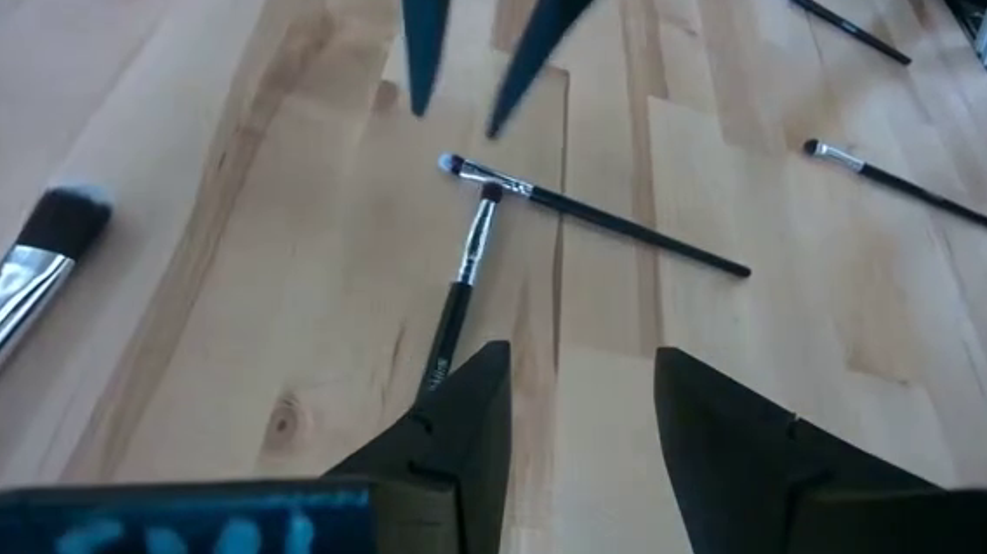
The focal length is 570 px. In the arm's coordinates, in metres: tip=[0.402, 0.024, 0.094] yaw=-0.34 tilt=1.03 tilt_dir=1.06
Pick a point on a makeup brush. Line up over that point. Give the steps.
Makeup brush: pixel (70, 216)
Where the gripper would land: (499, 488)
Error right in the image: about -0.137 m
Error up in the image: about 0.060 m
Image right, in the arm's axes = (cos(yaw), sin(yaw)) = (cos(-0.34), sin(-0.34)) = (0.943, -0.333)
Image up, in the arm's axes = (-sin(yaw), cos(yaw)) = (0.333, 0.943)
Move = error right * image right + error up * image up = -0.137 * (0.943, -0.333) + 0.060 * (0.333, 0.943) = (-0.109, 0.102) m
Goal = tip + move = (0.402, 0.024) + (-0.109, 0.102) = (0.293, 0.126) m
Length of the move = sqrt((-0.109)^2 + 0.102^2) = 0.149 m
Lined up to begin with (within 0.02 m)? 0.149 >= 0.02, so no
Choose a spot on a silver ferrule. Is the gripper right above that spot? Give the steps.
Silver ferrule: pixel (35, 268)
Where the gripper would land: (499, 488)
Error right in the image: about -0.138 m
Error up in the image: about 0.042 m
Image right, in the arm's axes = (cos(yaw), sin(yaw)) = (cos(-0.34), sin(-0.34)) = (0.943, -0.333)
Image up, in the arm's axes = (-sin(yaw), cos(yaw)) = (0.333, 0.943)
Move = error right * image right + error up * image up = -0.138 * (0.943, -0.333) + 0.042 * (0.333, 0.943) = (-0.116, 0.086) m
Goal = tip + move = (0.402, 0.024) + (-0.116, 0.086) = (0.286, 0.110) m
Length of the move = sqrt((-0.116)^2 + 0.086^2) = 0.144 m
Lined up (within 0.02 m)? 0.144 >= 0.02, so no
